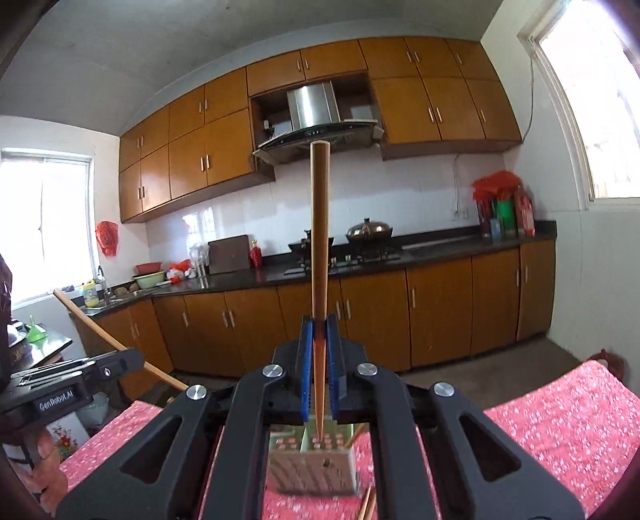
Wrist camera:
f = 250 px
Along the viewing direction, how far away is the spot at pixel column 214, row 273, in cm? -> 209.8
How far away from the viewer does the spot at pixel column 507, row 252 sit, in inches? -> 47.4
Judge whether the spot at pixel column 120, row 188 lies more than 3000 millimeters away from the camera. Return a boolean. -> false
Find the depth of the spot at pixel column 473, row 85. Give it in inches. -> 49.4
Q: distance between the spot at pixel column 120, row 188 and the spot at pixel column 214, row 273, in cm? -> 145.2
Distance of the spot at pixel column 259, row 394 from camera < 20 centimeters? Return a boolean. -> true
